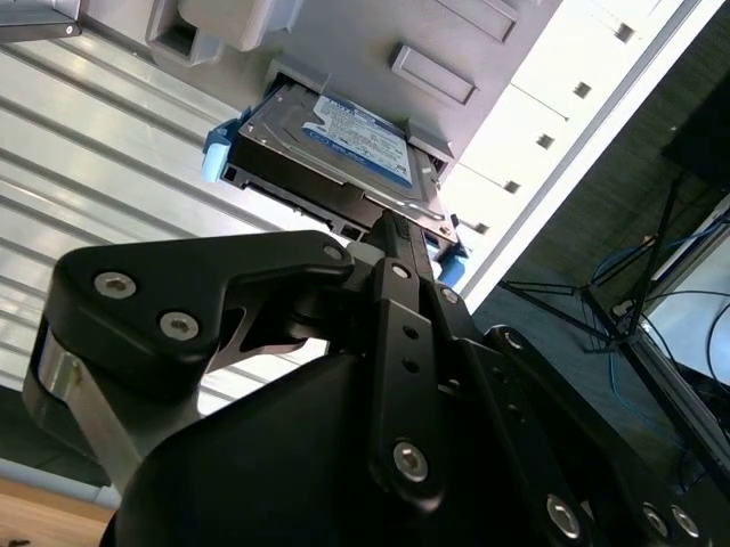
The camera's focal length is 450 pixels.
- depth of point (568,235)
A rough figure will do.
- 125 centimetres
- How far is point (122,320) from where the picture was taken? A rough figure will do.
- 7 centimetres
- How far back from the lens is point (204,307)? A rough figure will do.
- 8 centimetres
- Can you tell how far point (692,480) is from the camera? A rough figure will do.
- 177 centimetres
